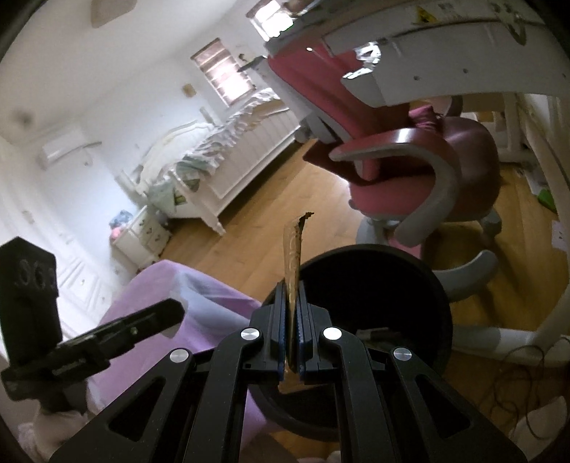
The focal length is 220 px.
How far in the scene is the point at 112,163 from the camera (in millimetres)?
2677

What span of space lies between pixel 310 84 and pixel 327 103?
0.177 ft

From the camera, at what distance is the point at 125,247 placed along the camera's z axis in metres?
2.35

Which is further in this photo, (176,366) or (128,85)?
(128,85)

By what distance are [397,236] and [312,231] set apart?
0.81m

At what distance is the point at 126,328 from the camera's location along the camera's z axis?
108mm

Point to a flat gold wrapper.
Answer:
(294, 249)

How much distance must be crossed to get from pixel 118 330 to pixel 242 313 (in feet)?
1.08

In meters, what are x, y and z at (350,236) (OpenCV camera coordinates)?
(0.315, 0.025, 1.049)

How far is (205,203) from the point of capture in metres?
1.75

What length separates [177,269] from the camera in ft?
1.24

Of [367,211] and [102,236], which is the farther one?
[102,236]

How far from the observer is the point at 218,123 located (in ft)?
12.50

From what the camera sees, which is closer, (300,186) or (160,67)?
(300,186)

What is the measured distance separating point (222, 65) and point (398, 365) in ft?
15.50

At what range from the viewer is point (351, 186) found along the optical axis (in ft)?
1.92

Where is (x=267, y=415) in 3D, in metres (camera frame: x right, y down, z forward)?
(-0.022, 0.221, 0.202)

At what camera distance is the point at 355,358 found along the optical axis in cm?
6.4
